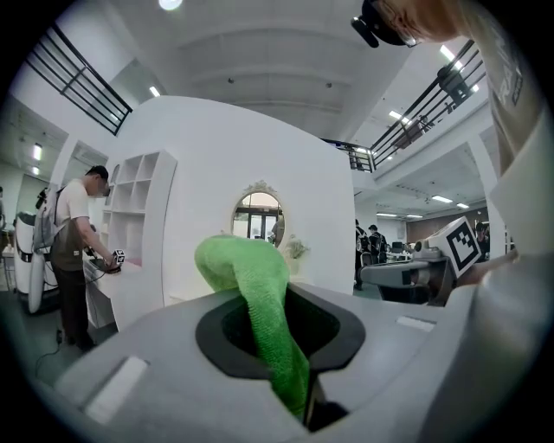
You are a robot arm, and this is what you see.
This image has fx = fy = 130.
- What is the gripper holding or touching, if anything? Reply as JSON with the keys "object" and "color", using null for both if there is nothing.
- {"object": "cloth", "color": "green"}
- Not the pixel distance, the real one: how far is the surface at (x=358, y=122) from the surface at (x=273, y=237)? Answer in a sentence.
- Going straight from the surface at (x=358, y=122) to the surface at (x=273, y=237) covers 4.80 m.
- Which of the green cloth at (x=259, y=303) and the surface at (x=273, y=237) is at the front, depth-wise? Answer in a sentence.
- Weighing the green cloth at (x=259, y=303) against the surface at (x=273, y=237) for camera distance, the nearer is the green cloth at (x=259, y=303).
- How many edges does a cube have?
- Twelve edges
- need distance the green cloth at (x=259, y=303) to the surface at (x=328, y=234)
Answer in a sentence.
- The real-world distance between the green cloth at (x=259, y=303) and the surface at (x=328, y=234) is approximately 1.19 m.
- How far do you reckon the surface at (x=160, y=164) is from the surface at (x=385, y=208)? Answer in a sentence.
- The real-world distance between the surface at (x=160, y=164) and the surface at (x=385, y=208) is approximately 7.16 m.
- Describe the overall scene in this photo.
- A fisheye view looks out from a grey gripper into a bright indoor space with white walls, a high ceiling and upper-level railings. On the left, a person wearing a backpack stands near a white shelf unit, and a round-topped mirror is in the middle. Someone wearing glasses is close to the camera at the upper right, and more people are in the background.
